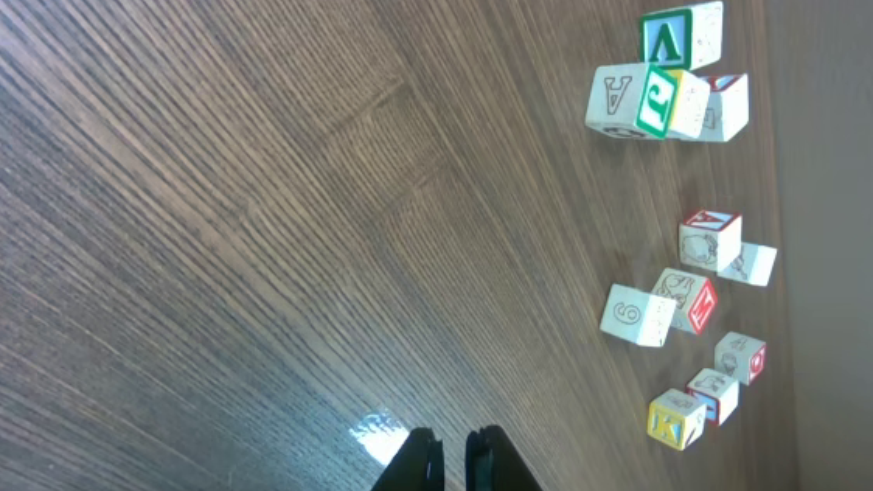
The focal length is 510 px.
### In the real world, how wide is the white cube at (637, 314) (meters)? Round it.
Probably around 0.04 m.

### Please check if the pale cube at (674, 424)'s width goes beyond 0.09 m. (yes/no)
No.

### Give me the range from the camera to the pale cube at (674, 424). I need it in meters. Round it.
Close to 0.37 m.

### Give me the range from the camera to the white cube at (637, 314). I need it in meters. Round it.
That's 0.29 m.

